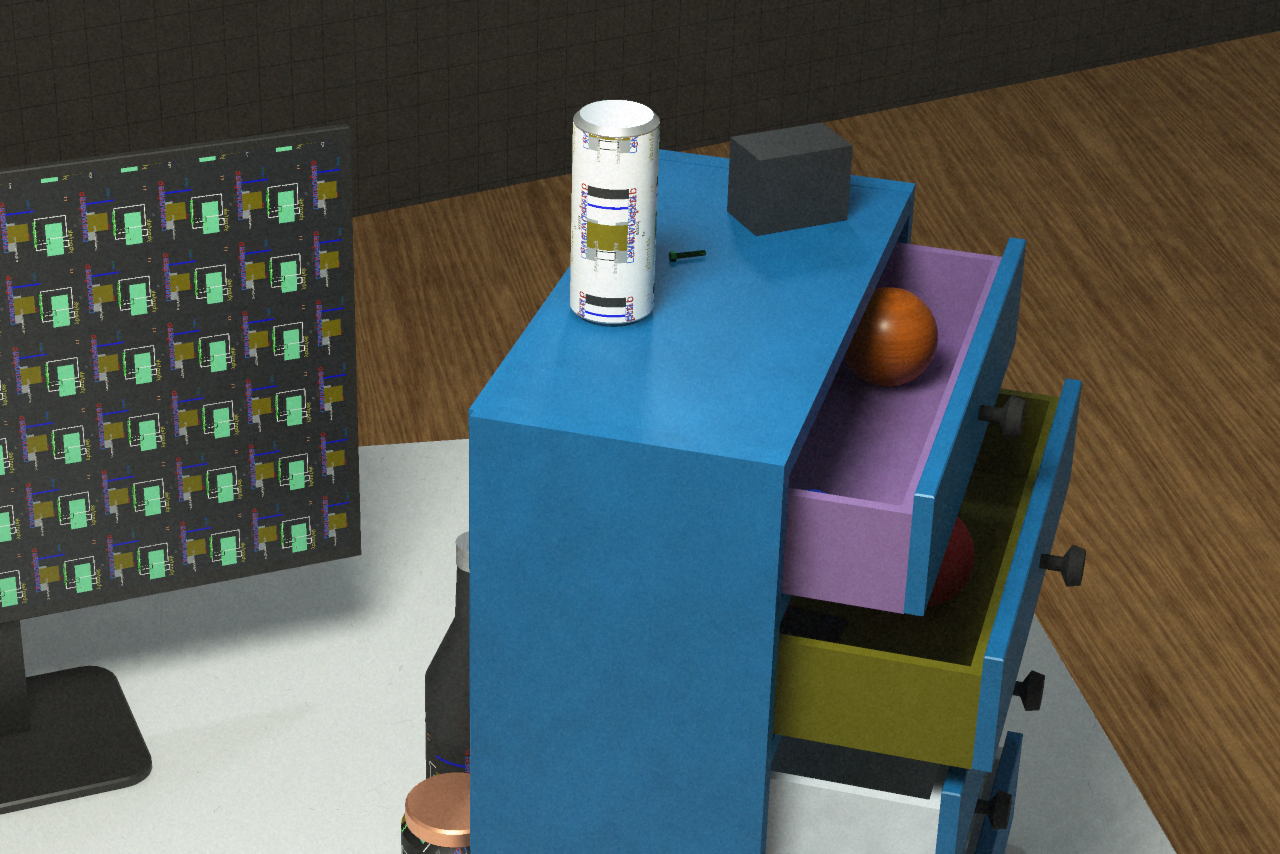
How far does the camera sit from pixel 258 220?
79.54 inches

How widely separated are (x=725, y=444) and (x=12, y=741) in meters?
0.854

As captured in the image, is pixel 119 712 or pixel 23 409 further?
pixel 119 712

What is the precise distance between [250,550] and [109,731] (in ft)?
0.615

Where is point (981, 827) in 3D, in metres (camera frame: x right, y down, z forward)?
(0.251, 0.294, 1.961)

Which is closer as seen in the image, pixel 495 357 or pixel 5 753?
pixel 5 753

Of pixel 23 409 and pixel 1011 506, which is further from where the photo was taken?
pixel 23 409

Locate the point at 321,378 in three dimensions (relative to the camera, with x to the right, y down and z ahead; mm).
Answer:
(-251, -38, 2105)

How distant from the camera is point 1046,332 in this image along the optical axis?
13.944ft

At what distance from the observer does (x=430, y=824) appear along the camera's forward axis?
1851 mm

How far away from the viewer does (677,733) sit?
64.27 inches

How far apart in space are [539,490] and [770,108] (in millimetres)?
3407

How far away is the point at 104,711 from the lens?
7.178 ft

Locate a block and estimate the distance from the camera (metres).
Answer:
(789,178), 1.789 metres

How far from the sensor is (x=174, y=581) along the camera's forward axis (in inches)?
84.20

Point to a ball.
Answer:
(893,338)

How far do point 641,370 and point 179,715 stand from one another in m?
0.745

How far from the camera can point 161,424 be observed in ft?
6.785

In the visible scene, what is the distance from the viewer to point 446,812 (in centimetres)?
186.3
